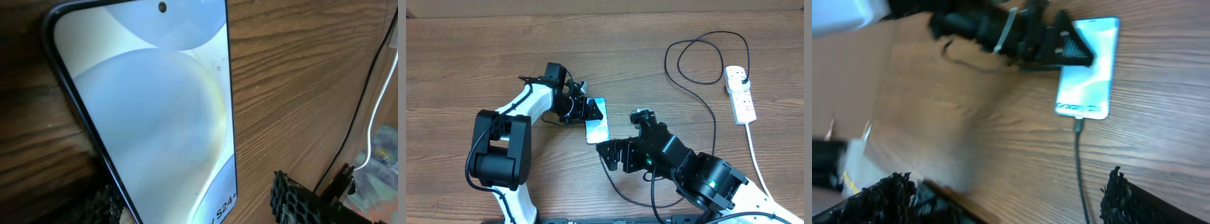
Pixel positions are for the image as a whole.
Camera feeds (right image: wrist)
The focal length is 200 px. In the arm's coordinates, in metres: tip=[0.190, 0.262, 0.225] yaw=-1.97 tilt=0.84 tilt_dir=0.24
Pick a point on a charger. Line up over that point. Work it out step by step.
Charger: at (1079, 165)
Where the gripper would land: (1101, 165)
Error right in the image ≈ -0.031 m
Error up in the image ≈ 0.000 m
Image right, in the arm's axes = (cos(yaw), sin(yaw)) = (cos(-1.97), sin(-1.97)) = (-0.389, -0.921)
Image up, in the arm's axes = (-sin(yaw), cos(yaw)) = (0.921, -0.389)
Move = error right × image right + error up × image up = -0.031 × (-0.389, -0.921) + 0.000 × (0.921, -0.389) = (0.012, 0.029) m
New position = tip + move = (0.190, 0.262) + (0.012, 0.029) = (0.202, 0.291) m
Distance to move = √(0.012² + 0.029²) = 0.031 m
Lined up to begin with (within 0.02 m)? 0.031 ≥ 0.02, so no
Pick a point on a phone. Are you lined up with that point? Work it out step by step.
Phone: at (1090, 68)
Where the gripper would land: (1101, 165)
Error right in the image ≈ -0.004 m
Error up in the image ≈ 0.145 m
Image right, in the arm's axes = (cos(yaw), sin(yaw)) = (cos(-1.97), sin(-1.97)) = (-0.389, -0.921)
Image up, in the arm's axes = (-sin(yaw), cos(yaw)) = (0.921, -0.389)
Move = error right × image right + error up × image up = -0.004 × (-0.389, -0.921) + 0.145 × (0.921, -0.389) = (0.135, -0.053) m
New position = tip + move = (0.190, 0.262) + (0.135, -0.053) = (0.325, 0.209) m
Distance to move = √(0.135² + (-0.053)²) = 0.145 m
Lined up (within 0.02 m)? 0.145 ≥ 0.02, so no
